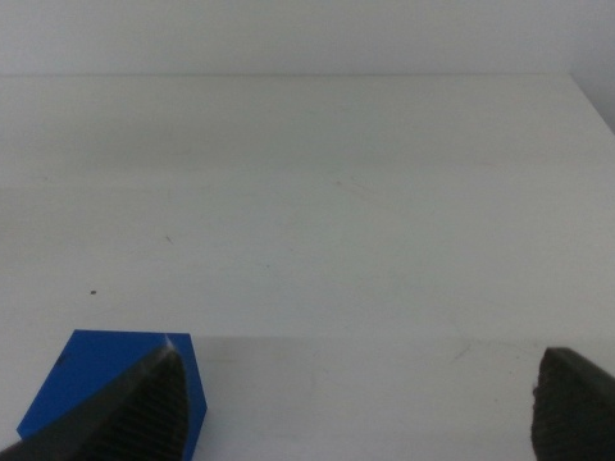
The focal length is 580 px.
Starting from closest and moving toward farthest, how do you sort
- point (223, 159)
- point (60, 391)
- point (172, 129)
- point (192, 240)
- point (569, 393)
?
point (569, 393), point (60, 391), point (192, 240), point (223, 159), point (172, 129)

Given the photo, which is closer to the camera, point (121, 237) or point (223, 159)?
point (121, 237)

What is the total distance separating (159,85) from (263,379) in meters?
0.41

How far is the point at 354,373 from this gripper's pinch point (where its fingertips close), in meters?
0.18

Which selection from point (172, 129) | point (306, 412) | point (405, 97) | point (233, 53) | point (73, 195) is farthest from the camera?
point (233, 53)

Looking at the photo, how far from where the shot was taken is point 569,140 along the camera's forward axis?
492 mm

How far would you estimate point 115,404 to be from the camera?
0.298 ft

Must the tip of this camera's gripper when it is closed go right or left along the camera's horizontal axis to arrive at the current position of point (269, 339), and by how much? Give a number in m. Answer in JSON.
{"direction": "left", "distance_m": 0.032}

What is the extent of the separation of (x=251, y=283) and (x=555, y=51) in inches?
17.17

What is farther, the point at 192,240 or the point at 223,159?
the point at 223,159

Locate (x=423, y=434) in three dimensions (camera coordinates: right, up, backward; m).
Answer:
(0.053, -0.094, -0.265)

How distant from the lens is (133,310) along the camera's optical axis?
13.45 inches

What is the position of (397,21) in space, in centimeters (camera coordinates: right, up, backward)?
(9.2, 21.3, -58.8)

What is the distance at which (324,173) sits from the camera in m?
0.46

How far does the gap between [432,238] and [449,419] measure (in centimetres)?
14.2

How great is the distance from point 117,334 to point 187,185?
0.21 metres

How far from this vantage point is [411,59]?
61.0 centimetres

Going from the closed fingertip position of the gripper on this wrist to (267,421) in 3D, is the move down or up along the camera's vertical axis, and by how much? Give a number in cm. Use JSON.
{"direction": "down", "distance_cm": 5.9}

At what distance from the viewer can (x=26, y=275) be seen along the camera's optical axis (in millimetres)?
371

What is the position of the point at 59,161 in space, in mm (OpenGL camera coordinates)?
(-203, 56, -487)

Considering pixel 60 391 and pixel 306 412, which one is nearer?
pixel 60 391

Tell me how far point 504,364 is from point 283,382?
114mm

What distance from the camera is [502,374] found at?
0.29m

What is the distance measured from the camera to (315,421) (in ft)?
0.90

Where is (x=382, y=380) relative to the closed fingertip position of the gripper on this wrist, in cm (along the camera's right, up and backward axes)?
(2.6, -4.5, -17.4)

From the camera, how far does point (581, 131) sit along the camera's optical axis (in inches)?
19.87

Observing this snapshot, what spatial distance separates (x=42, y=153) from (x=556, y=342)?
1.388 ft
